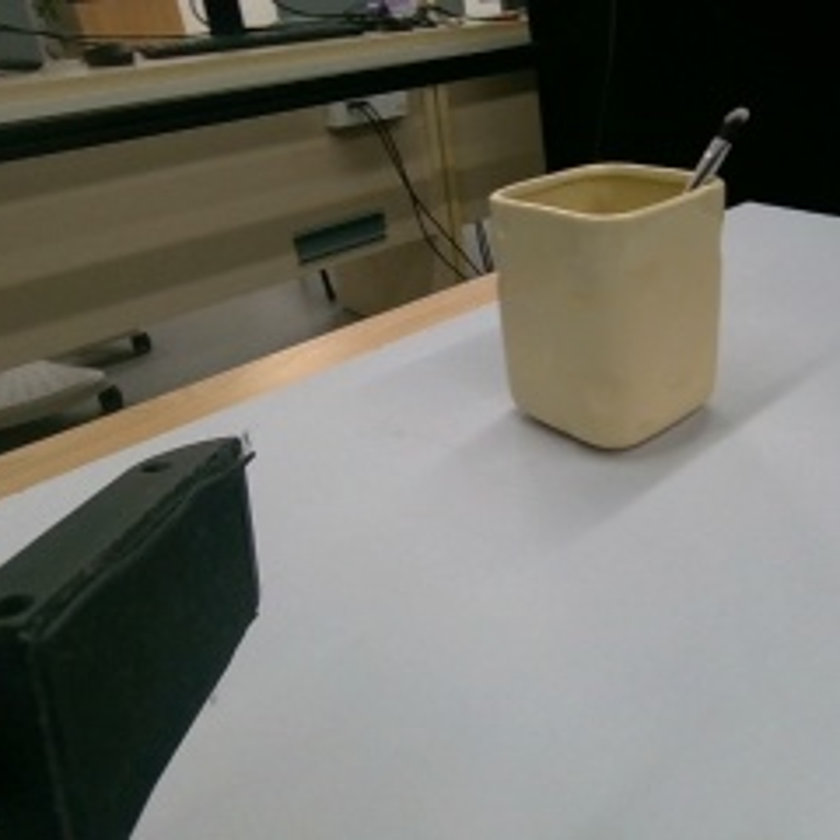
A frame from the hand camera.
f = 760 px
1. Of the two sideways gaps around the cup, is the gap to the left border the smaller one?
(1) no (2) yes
(1) no
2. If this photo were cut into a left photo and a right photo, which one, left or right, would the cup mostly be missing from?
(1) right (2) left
(2) left
